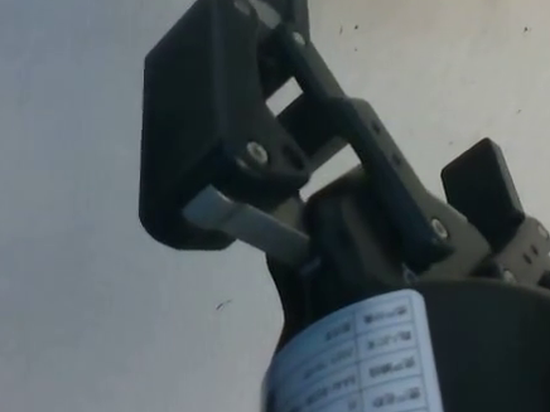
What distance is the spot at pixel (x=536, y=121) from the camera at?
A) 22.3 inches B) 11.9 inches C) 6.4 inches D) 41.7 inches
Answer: A)
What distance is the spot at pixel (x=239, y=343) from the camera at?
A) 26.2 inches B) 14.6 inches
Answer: A)
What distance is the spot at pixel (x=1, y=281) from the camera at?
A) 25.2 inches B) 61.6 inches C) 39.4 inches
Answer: A)
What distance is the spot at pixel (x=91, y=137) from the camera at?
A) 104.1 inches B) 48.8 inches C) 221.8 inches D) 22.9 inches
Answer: D)
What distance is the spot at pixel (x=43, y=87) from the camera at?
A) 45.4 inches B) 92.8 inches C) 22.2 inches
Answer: C)
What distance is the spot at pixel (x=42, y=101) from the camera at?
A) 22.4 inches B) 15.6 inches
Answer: A)
